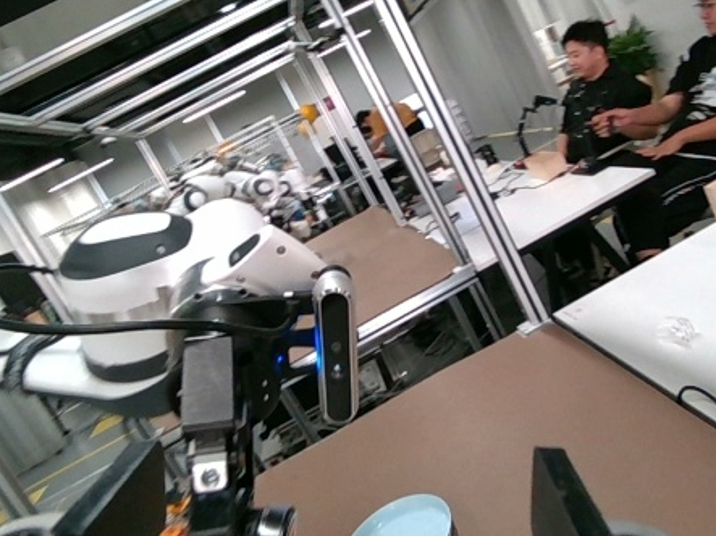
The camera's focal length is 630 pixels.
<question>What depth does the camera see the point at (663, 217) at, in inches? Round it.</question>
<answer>88 in.</answer>
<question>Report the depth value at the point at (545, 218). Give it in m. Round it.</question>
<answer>2.15 m.</answer>
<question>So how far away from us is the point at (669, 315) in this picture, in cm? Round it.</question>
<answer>116 cm.</answer>
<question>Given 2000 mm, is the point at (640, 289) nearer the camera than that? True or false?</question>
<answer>True.</answer>
